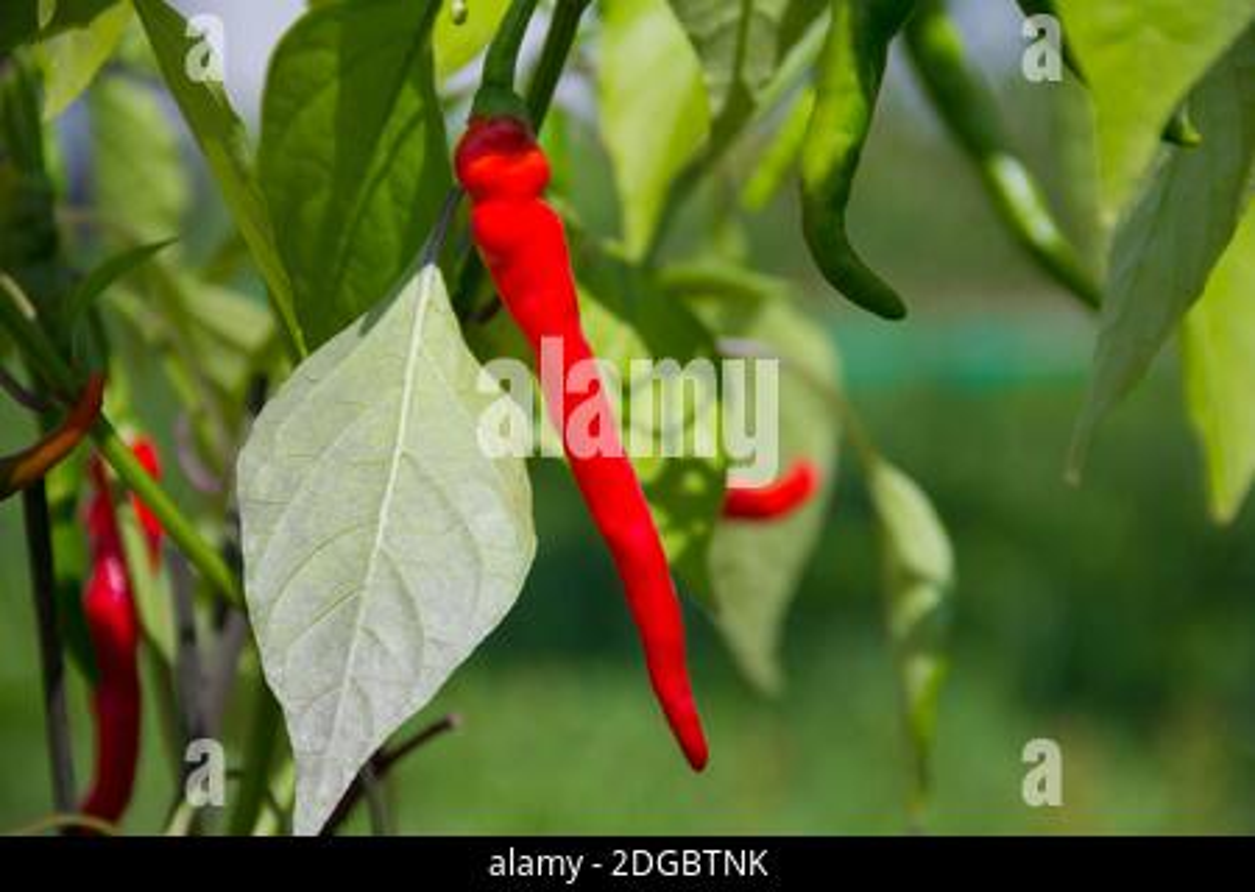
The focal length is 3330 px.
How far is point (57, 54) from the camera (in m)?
0.541
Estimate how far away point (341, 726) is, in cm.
46.7
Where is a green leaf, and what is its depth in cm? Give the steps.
Position in the image: (377, 536)
Endpoints: (316, 832), (428, 268)
Span in pixels = √((428 − 316)² + (832 − 268)²) = 575 px
True span ≈ 8.4 cm
Distance from the camera = focal length × true span ÷ span in pixels = 3330 × 8.4 ÷ 575 = 48.6 cm
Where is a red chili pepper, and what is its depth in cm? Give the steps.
Position in the image: (553, 313)
Endpoints: (481, 118), (704, 765)
Span in pixels = √((704 − 481)² + (765 − 118)²) = 684 px
True span ≈ 10.2 cm
Distance from the camera = focal length × true span ÷ span in pixels = 3330 × 10.2 ÷ 684 = 49.7 cm
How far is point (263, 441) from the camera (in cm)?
49.0
